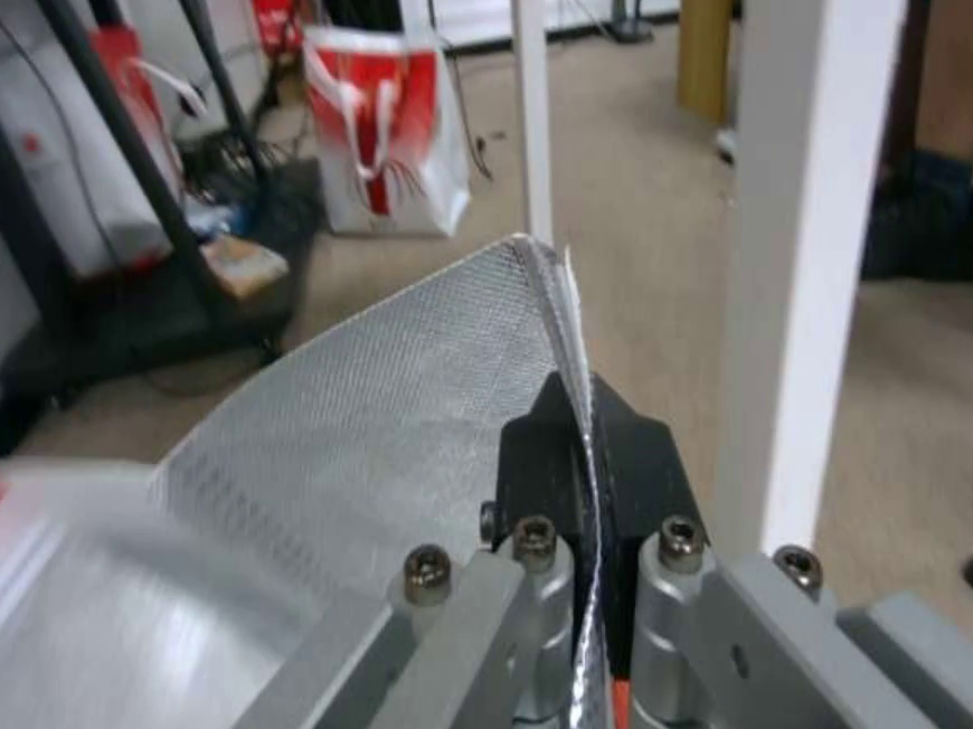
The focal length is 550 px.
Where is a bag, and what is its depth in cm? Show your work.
Position in the image: (380, 91)
Opposite edges: (318, 140), (461, 120)
Apparent span = √((461 - 318)² + (140 - 120)²) = 144 px
Physical span ≈ 30.6 cm
Distance from the camera = focal length · physical span / apparent span = 550 · 30.6 / 144 = 116.9 cm
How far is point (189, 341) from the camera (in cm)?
84.7
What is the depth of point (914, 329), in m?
0.814
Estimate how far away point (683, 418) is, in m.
0.711
